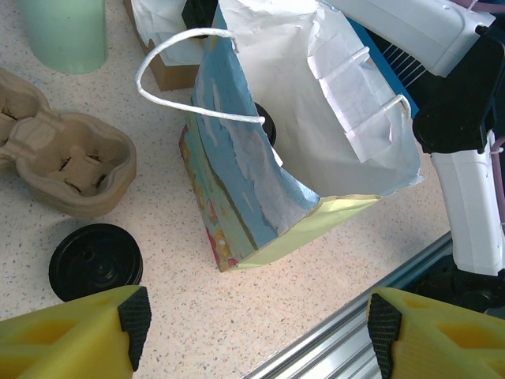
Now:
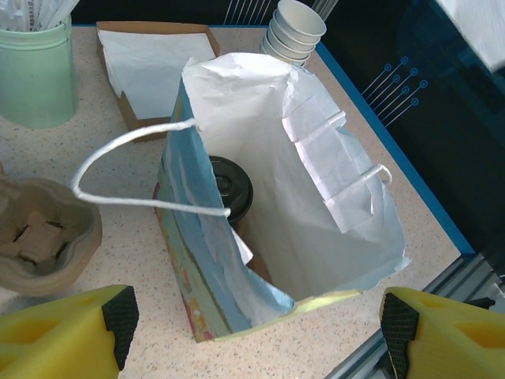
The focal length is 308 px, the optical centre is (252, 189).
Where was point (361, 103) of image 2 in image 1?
[382, 62]
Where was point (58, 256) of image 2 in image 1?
[98, 185]
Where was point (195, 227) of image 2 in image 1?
[226, 150]
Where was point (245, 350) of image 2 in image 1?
[264, 282]
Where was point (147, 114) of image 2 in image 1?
[175, 61]
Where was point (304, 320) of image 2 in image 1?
[318, 261]
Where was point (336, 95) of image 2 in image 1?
hidden
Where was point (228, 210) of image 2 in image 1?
[263, 118]
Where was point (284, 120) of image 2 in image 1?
[309, 58]
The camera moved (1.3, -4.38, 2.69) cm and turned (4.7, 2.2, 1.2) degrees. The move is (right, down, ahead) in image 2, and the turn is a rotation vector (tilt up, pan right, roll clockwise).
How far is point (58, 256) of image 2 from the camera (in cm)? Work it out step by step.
In image 1: (98, 185)
Lens distortion: small
Without the rotation = (98, 185) rotated by (-4.7, -2.2, -1.2) degrees = (83, 214)
Parallax in y = 214 - 256 = -42 px
Pixels from centre = 214 - 189 = 25 px
Depth = (focal length × move down - pixels from centre × move ahead) / parallax = (308 × (-4.38) - 25 × 2.69) / (-42) = (-1349.04 - 67.25) / (-42) = -1416.29 / (-42) = 33.7 cm
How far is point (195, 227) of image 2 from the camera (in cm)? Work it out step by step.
In image 1: (226, 150)
Lens distortion: small
Without the rotation = (226, 150) rotated by (-4.7, -2.2, -1.2) degrees = (214, 176)
Parallax in y = 176 - 227 = -51 px
Pixels from centre = 176 - 189 = -13 px
Depth = (focal length × move down - pixels from centre × move ahead) / parallax = (308 × (-4.38) - (-13) × 2.69) / (-51) = (-1349.04 - (-34.97)) / (-51) = -1314.07 / (-51) = 25.8 cm
